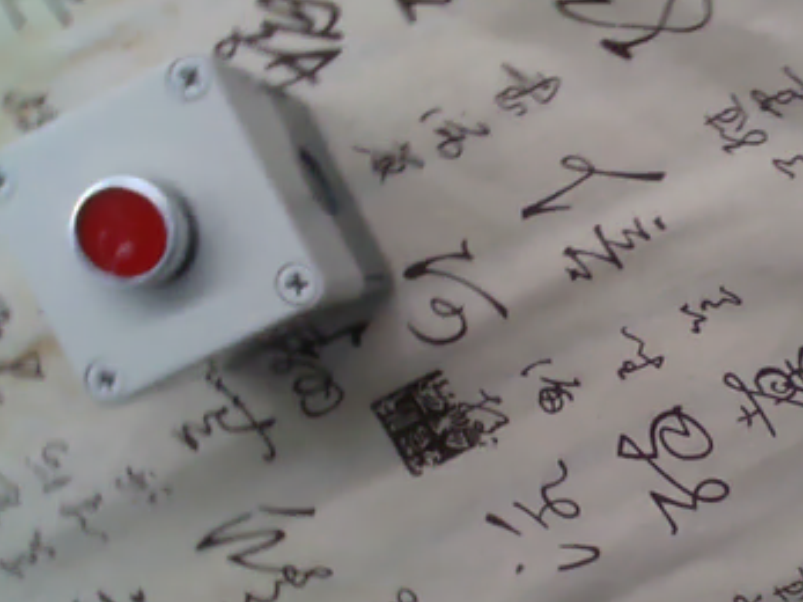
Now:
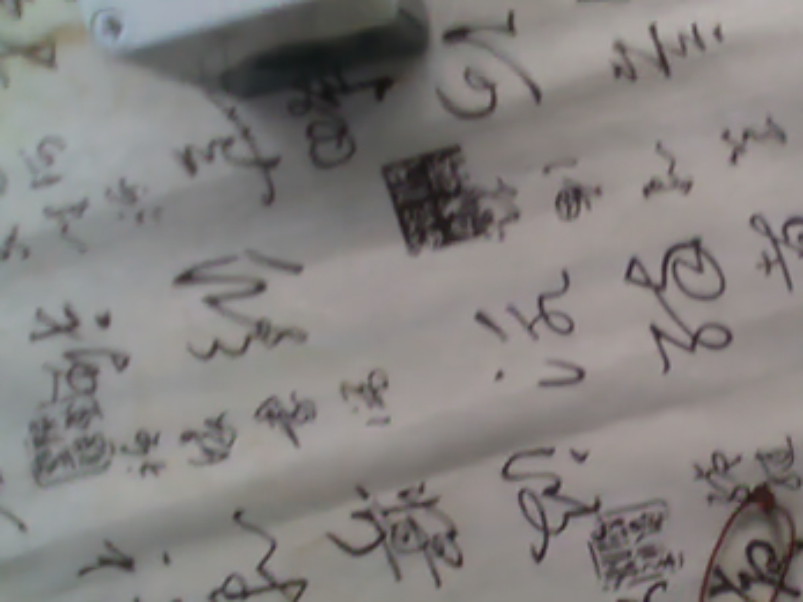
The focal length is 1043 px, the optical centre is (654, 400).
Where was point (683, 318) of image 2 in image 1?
[680, 480]
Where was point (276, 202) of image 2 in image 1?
[278, 457]
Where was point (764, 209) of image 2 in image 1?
[734, 367]
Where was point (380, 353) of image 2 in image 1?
[404, 571]
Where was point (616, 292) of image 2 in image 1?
[612, 469]
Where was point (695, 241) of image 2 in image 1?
[676, 409]
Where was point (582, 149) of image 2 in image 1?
[554, 348]
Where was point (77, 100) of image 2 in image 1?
[70, 403]
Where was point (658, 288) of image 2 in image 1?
[650, 457]
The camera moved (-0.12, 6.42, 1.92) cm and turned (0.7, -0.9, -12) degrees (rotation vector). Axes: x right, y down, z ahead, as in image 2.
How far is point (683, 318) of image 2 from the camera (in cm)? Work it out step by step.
Match in image 1: (680, 480)
Lens distortion: small
Corrected for the turn = (680, 480) rotated by (-0.7, 0.9, 12) degrees = (678, 498)
Shift in y = 498 - 318 = 180 px
Pixels from centre = 498 - 400 = 98 px
Depth = (focal length · move down - pixels from centre · move ahead) / shift = (1043 · 6.42 - 98 · 1.92) / 180 = (6696.06 - 188.16) / 180 = 6507.9 / 180 = 36.2 cm
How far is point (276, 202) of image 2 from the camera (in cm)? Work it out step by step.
Match in image 1: (278, 457)
Lens distortion: small
Corrected for the turn = (278, 457) rotated by (-0.7, 0.9, 12) degrees = (291, 392)
Shift in y = 392 - 202 = 190 px
Pixels from centre = 392 - 400 = -8 px
Depth = (focal length · move down - pixels from centre · move ahead) / shift = (1043 · 6.42 - (-8) · 1.92) / 190 = (6696.06 - (-15.36)) / 190 = 6711.42 / 190 = 35.3 cm
